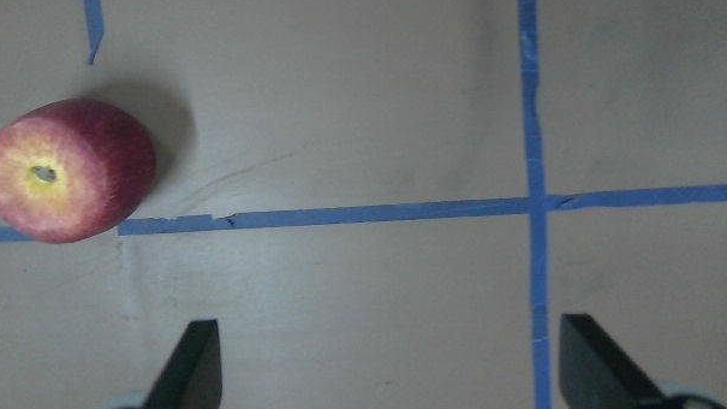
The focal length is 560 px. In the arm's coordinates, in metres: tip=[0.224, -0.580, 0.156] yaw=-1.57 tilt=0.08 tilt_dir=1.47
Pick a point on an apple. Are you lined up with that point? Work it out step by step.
Apple: pixel (69, 170)
Where the gripper would land: (388, 198)
Error right in the picture ≈ -0.155 m
Error up in the picture ≈ 0.029 m
Picture right, in the arm's axes = (cos(yaw), sin(yaw)) = (cos(-1.57), sin(-1.57)) = (0.001, -1.000)
Picture up, in the arm's axes = (-sin(yaw), cos(yaw)) = (1.000, 0.001)
Move = error right × picture right + error up × picture up = -0.155 × (0.001, -1.000) + 0.029 × (1.000, 0.001) = (0.029, 0.155) m
Target = tip + move = (0.224, -0.580) + (0.029, 0.155) = (0.253, -0.425) m
Distance to move = √(0.029² + 0.155²) = 0.158 m
Lined up (within 0.02 m)? 0.158 ≥ 0.02, so no
